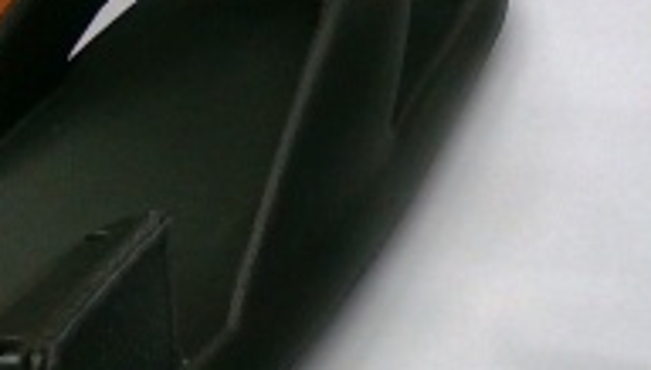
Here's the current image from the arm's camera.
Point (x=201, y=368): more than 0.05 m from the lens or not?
yep
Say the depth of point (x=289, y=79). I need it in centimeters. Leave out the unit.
20.5
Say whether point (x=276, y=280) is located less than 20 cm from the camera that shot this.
yep
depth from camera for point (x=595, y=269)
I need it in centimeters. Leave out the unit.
17.2
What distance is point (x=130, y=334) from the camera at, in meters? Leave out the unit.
0.081
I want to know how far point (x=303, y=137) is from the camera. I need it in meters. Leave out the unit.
0.151
